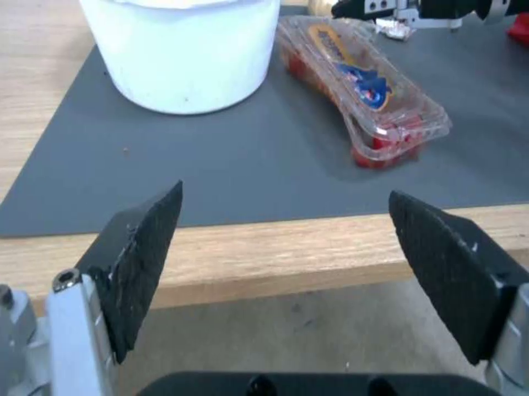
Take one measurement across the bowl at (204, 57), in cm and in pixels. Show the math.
Physical size ≈ 16.4 cm
Opposite edges: (102, 57), (270, 57)
Size in pixels = 270 - 102 = 168 px
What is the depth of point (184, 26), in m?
0.209
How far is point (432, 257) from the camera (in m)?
0.097
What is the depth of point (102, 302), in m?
0.074
